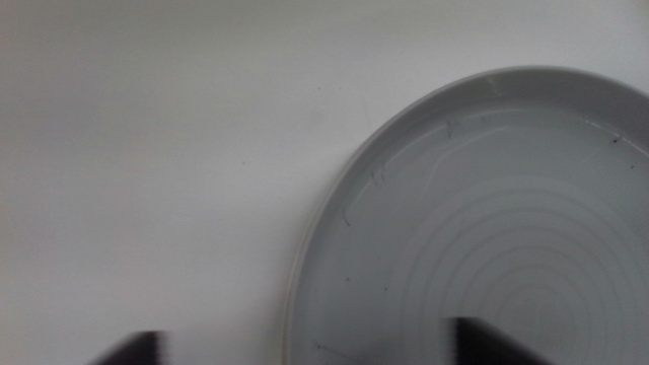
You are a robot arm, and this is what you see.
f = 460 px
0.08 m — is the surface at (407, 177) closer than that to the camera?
No

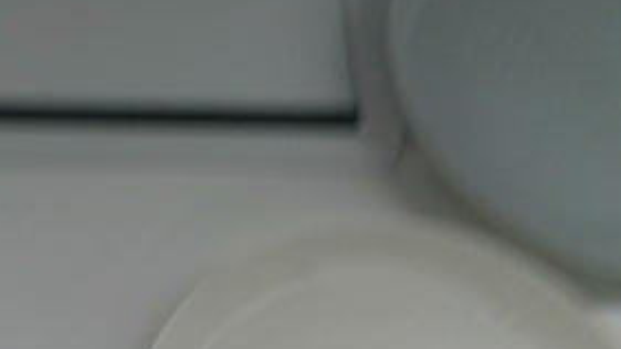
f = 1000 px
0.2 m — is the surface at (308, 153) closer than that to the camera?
No

